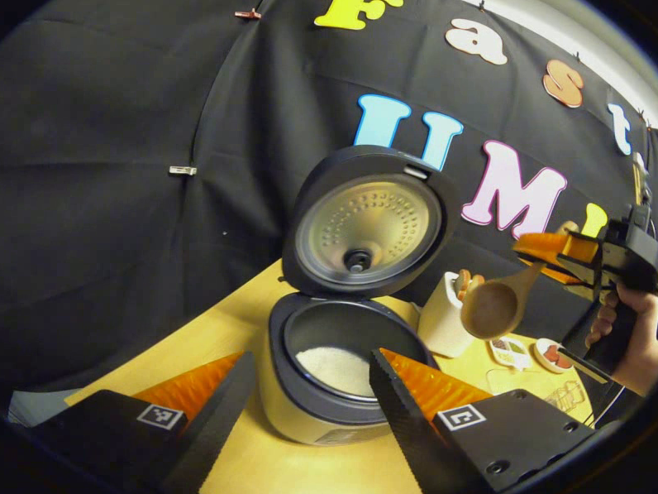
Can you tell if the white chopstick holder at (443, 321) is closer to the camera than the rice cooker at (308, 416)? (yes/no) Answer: No
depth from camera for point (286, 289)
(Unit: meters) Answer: About 0.681 meters
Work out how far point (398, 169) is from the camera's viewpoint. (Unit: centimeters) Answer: About 27.8 centimeters
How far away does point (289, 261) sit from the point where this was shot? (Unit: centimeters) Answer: About 35.6 centimeters
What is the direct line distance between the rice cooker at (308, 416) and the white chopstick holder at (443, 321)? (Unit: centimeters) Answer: About 43.3 centimeters
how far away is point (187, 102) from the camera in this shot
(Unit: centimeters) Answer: About 62.3 centimeters
